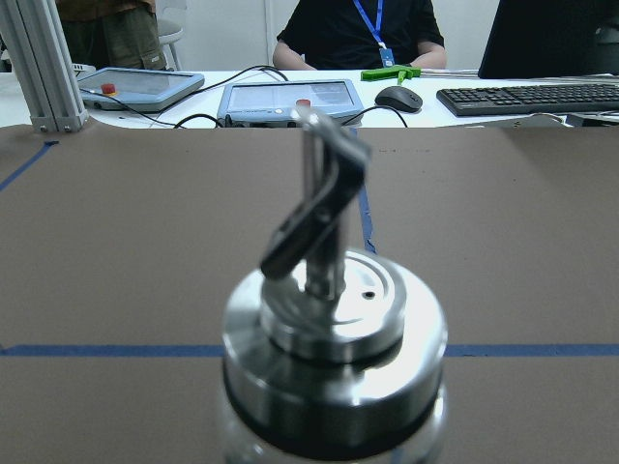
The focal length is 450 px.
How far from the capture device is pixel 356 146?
0.081 metres

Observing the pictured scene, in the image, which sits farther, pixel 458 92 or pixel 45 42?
pixel 458 92

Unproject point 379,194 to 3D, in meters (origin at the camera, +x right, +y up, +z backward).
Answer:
(0.074, 0.038, -0.478)

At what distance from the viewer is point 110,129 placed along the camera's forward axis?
62.2cm

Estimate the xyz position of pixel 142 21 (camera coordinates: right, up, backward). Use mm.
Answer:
(-563, 701, -1497)

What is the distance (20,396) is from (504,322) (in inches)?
12.77

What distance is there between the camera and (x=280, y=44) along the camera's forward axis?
1.675 metres

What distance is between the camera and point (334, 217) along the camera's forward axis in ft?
0.281

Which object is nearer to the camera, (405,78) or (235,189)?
(235,189)

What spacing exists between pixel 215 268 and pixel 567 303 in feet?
0.916

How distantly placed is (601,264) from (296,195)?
28.7 centimetres

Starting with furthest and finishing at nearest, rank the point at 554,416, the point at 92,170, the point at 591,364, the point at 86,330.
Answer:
1. the point at 92,170
2. the point at 86,330
3. the point at 591,364
4. the point at 554,416

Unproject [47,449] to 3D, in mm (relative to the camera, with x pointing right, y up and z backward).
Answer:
(-145, -121, -246)

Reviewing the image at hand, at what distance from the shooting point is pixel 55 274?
370 mm

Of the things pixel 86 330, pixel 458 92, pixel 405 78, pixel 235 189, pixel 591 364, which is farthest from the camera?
pixel 405 78

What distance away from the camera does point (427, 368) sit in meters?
0.094

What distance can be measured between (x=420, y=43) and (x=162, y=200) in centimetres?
144.0

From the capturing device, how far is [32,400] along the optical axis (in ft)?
0.891

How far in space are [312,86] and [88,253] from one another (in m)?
0.756

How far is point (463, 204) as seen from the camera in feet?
1.509

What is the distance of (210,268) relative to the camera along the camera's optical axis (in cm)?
37.7

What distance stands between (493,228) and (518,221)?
30mm

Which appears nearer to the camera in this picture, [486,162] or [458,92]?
[486,162]
